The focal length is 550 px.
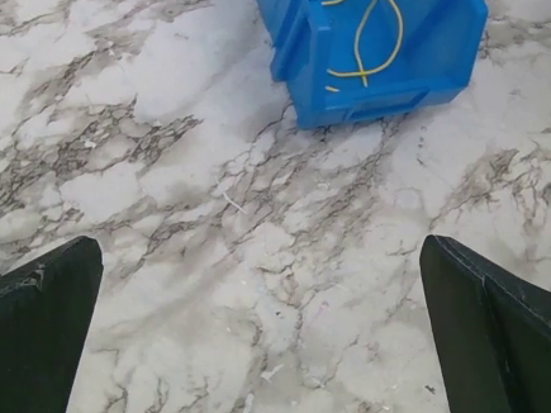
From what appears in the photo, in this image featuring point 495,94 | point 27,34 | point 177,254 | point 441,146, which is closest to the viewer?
point 177,254

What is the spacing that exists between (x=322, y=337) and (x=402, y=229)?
118 millimetres

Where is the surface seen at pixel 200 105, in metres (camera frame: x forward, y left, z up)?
(0.464, 0.063, 0.086)

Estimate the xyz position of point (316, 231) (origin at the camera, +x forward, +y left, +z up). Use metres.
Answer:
(0.453, -0.034, -0.020)

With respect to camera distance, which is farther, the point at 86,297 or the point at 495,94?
the point at 495,94

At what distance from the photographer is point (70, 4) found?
1.529 feet

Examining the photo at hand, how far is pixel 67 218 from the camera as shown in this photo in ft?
1.345

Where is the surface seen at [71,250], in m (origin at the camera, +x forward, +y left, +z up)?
(0.133, 0.049, -0.010)

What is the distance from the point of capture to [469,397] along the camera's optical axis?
11.5cm

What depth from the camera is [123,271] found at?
1.338ft

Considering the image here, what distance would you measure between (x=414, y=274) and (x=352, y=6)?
266 mm

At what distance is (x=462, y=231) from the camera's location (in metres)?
0.486

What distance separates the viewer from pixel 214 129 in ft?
1.509

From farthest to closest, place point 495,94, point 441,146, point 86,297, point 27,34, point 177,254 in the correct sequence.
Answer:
point 495,94 > point 441,146 > point 27,34 > point 177,254 > point 86,297

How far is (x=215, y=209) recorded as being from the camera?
0.439 meters

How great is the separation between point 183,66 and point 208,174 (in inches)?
3.99

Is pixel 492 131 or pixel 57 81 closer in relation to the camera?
pixel 57 81

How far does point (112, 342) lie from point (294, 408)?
0.139m

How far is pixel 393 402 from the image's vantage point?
42.4 cm

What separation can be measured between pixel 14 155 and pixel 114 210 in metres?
0.086

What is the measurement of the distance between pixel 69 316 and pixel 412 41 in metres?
0.457

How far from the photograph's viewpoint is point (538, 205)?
1.686 ft
